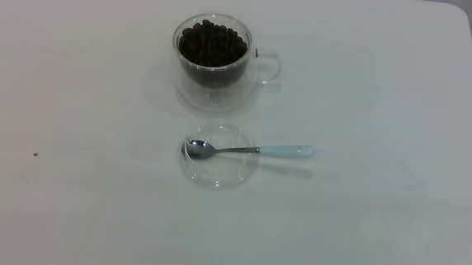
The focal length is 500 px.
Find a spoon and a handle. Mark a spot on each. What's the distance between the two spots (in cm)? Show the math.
Spoon: pixel (199, 149), depth ≈ 55.3 cm
Handle: pixel (295, 152), depth ≈ 56.4 cm
Difference across the image ≈ 10.7 cm
Depth difference = 56.4 − 55.3 = 1.1 cm
Distance = √(difference across the image² + depth difference²) = √(10.7² + 1.1²) = 10.8 cm
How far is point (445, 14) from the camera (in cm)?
69.1
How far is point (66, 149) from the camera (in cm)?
55.2
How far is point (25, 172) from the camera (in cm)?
53.5
